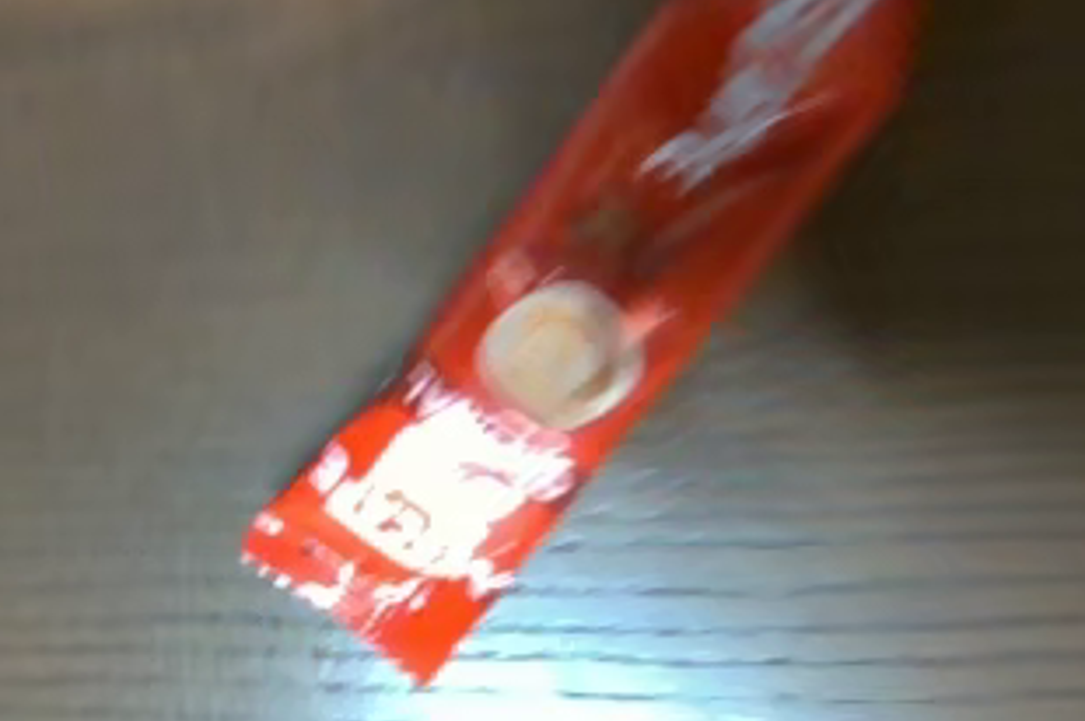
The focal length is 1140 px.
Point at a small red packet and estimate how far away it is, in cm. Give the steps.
Pixel: (747, 99)
Opposite edges: (547, 170), (722, 310)
Span in the image = √((722 - 547)² + (310 - 170)²) = 224 px
Real span ≈ 2.7 cm
Depth = focal length · real span / span in the image = 1140 · 2.7 / 224 = 13.7 cm
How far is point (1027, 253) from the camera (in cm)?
13.6
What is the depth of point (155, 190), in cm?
16.2
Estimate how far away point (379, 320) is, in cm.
15.8
